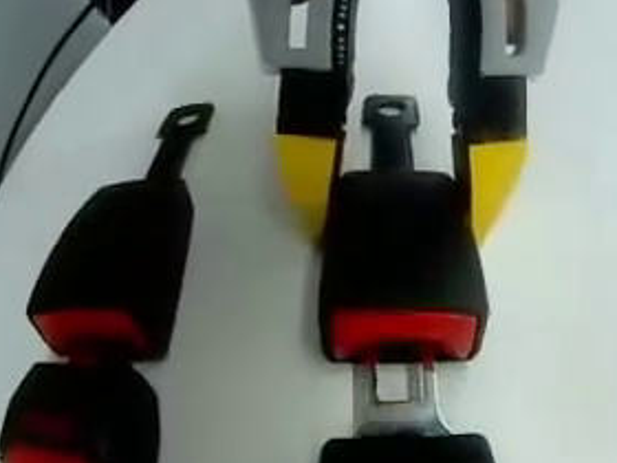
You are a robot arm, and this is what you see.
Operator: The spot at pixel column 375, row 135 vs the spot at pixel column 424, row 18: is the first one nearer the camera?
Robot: yep
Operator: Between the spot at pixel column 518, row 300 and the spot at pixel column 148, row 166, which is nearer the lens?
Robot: the spot at pixel column 518, row 300
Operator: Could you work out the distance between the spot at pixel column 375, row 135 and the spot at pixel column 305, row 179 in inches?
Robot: 2.3 inches
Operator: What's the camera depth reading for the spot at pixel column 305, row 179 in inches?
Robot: 6.3 inches
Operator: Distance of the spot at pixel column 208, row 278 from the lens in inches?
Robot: 7.2 inches
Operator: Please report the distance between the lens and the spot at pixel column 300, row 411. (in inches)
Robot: 5.6 inches
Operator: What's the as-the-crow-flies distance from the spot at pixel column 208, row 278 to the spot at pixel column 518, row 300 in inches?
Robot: 4.8 inches
